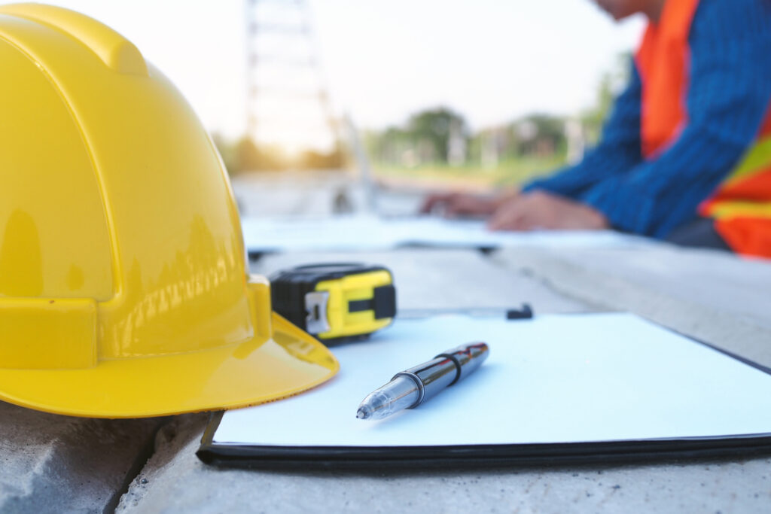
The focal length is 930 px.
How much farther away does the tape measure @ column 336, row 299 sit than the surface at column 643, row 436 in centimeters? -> 12cm
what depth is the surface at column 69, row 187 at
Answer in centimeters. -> 47cm
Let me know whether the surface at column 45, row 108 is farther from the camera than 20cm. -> yes
